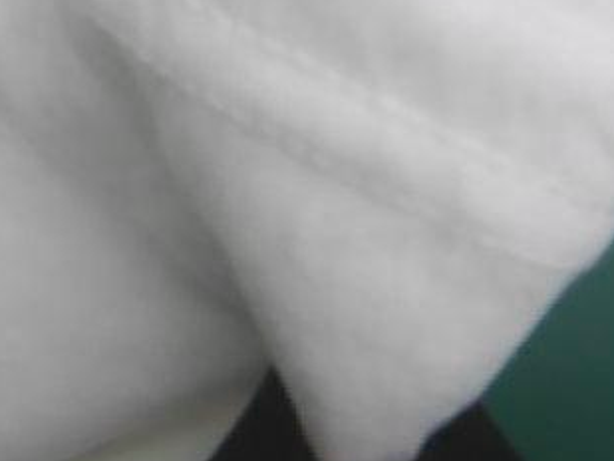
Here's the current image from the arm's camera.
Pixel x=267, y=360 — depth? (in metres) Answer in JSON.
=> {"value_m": 0.130}
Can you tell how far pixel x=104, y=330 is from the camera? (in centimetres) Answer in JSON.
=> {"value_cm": 12.8}
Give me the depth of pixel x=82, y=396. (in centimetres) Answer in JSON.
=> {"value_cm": 13.1}
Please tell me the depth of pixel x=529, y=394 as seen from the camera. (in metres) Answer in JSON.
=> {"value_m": 0.194}
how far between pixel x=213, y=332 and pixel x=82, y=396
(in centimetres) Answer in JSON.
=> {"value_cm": 1.9}
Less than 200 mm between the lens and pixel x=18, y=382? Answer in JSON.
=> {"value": true}
